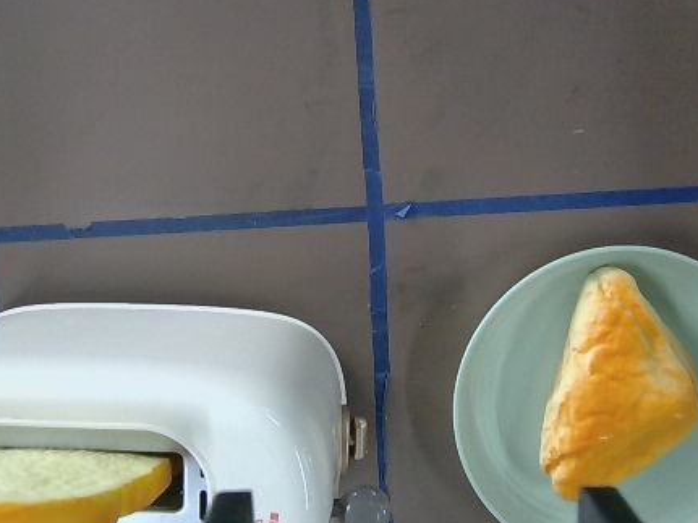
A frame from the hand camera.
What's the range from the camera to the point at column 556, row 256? Approximately 46.2 centimeters
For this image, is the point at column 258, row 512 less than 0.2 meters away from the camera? No
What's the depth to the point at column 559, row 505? Approximately 47.5 centimeters
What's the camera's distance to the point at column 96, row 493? Approximately 27.1 centimeters
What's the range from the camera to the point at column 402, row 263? Approximately 46.5 centimeters
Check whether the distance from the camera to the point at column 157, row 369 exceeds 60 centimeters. No
